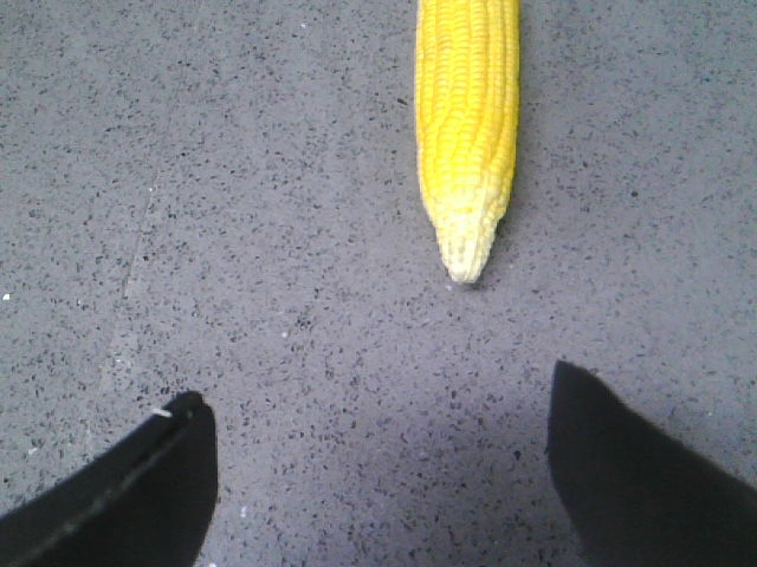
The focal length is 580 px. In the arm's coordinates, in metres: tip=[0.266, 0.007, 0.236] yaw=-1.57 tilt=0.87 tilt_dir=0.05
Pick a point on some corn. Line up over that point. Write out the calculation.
Corn: at (466, 40)
Spot straight below the gripper: (407, 509)
Gap right in the image ≈ 0.036 m
Gap up in the image ≈ 0.196 m
Image right, in the arm's axes = (cos(yaw), sin(yaw)) = (cos(-1.57), sin(-1.57)) = (0.001, -1.000)
Image up, in the arm's axes = (-sin(yaw), cos(yaw)) = (1.000, 0.001)
Move = gap right × image right + gap up × image up = 0.036 × (0.001, -1.000) + 0.196 × (1.000, 0.001) = (0.196, -0.036) m
Target = tip + move = (0.266, 0.007) + (0.196, -0.036) = (0.462, -0.029) m
Length of the move = √(0.196² + (-0.036)²) = 0.199 m
Lined up to begin with (within 0.02 m)? 0.199 ≥ 0.02, so no
